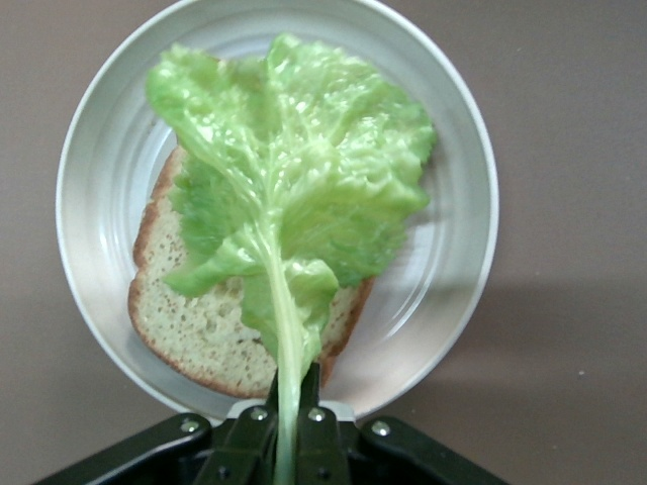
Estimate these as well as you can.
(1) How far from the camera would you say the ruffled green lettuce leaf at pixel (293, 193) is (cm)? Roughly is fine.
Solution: roughly 15 centimeters
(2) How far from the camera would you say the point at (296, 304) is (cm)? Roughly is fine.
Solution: roughly 15 centimeters
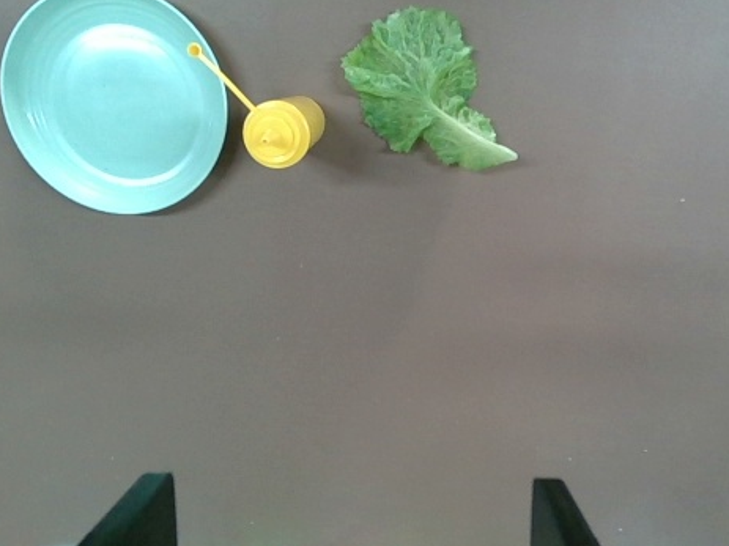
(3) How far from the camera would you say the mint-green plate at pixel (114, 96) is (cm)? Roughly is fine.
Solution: roughly 57 centimeters
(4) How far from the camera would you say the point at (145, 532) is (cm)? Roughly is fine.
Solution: roughly 14 centimeters
